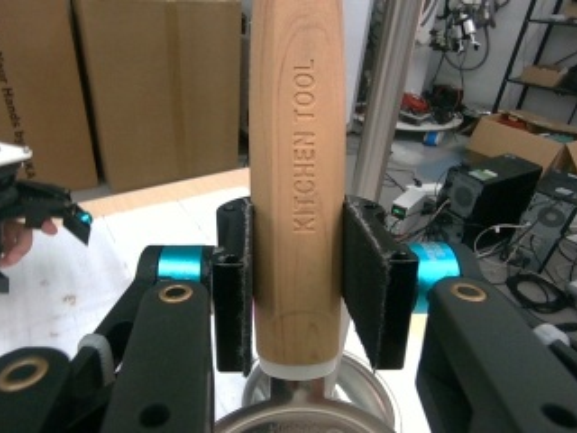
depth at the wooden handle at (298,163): 0.090 meters
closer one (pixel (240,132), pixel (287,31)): pixel (287,31)
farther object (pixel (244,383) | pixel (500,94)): pixel (500,94)
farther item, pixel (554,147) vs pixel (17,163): pixel (554,147)
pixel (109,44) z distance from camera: 1.647 meters
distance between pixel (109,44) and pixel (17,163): 1.548 meters
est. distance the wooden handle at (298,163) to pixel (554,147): 2.439 meters
